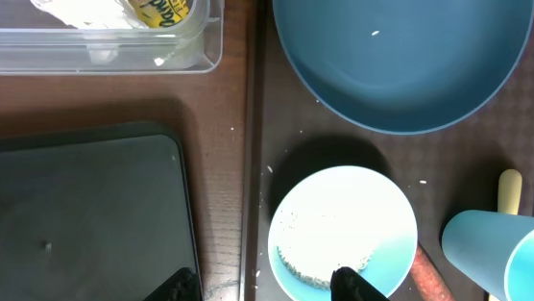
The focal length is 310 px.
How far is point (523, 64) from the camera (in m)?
0.289
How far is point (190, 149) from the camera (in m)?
0.272
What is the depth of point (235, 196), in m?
0.280
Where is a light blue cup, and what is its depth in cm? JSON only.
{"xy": [506, 249], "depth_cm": 21.7}
